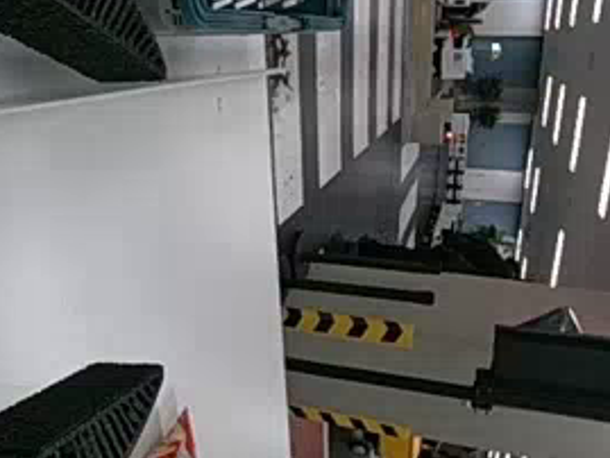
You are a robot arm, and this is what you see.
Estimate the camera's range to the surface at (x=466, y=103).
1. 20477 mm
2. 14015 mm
2
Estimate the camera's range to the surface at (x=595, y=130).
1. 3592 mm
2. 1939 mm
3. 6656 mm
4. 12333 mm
3
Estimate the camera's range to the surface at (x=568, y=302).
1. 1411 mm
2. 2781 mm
2
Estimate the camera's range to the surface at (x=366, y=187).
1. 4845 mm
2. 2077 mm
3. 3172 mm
1
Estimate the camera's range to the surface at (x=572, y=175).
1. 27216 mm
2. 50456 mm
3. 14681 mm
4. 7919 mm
4
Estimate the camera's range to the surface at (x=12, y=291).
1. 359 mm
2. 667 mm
1
